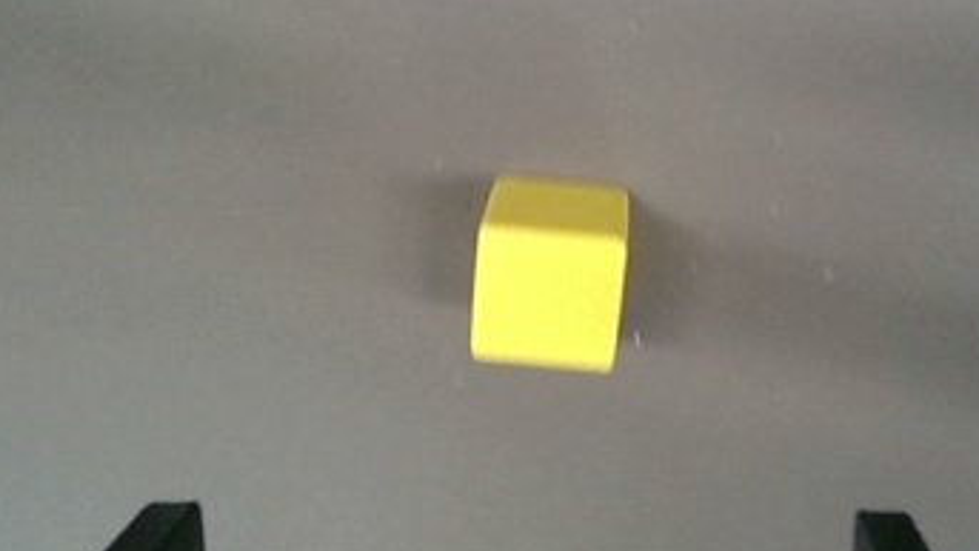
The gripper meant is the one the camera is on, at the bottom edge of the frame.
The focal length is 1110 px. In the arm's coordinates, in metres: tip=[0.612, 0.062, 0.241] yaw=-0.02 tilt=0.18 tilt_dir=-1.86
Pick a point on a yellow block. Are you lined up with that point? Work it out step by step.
Yellow block: pixel (552, 232)
Going straight down, the gripper lands at: (608, 103)
Offset right in the image ≈ -0.017 m
Offset up in the image ≈ -0.032 m
Image right, in the arm's axes = (cos(yaw), sin(yaw)) = (cos(-0.02), sin(-0.02)) = (1.000, -0.020)
Image up, in the arm's axes = (-sin(yaw), cos(yaw)) = (0.020, 1.000)
Move = offset right * image right + offset up * image up = -0.017 * (1.000, -0.020) + (-0.032) * (0.020, 1.000) = (-0.018, -0.032) m
Target = tip + move = (0.612, 0.062) + (-0.018, -0.032) = (0.594, 0.030) m
Distance to move = sqrt((-0.018)^2 + (-0.032)^2) = 0.037 m
Lined up (within 0.02 m)? 0.037 >= 0.02, so no
